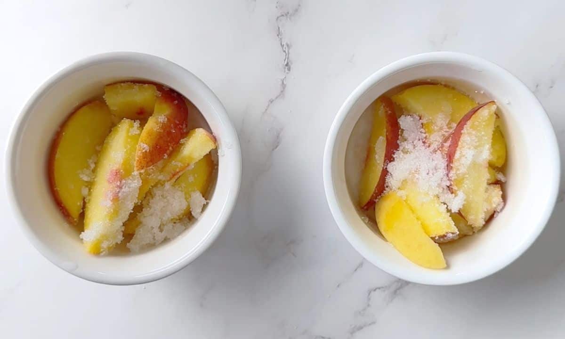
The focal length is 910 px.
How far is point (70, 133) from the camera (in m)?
0.367
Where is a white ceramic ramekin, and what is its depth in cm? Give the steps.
Position in the image: (37, 184)
Edges: (22, 109), (214, 238)
Size in pixels = √((214 − 22)² + (238 − 109)²) = 231 px
Real size ≈ 9.2 cm
Depth = focal length × real size ÷ size in pixels = 910 × 9.2 ÷ 231 = 36.2 cm
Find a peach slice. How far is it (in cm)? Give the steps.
Position in the image: (112, 189)
Edges: (97, 253), (127, 119)
Size in pixels = √((127 − 97)² + (253 − 119)²) = 137 px
Real size ≈ 5.4 cm
Depth = focal length × real size ÷ size in pixels = 910 × 5.4 ÷ 137 = 35.9 cm
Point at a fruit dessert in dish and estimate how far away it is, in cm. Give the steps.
Position in the image: (431, 169)
Edges: (418, 264), (443, 84)
Size in pixels = √((443 − 418)² + (264 − 84)²) = 182 px
Real size ≈ 7.3 cm
Depth = focal length × real size ÷ size in pixels = 910 × 7.3 ÷ 182 = 36.5 cm
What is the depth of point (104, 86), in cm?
37.1
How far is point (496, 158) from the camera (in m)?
0.367
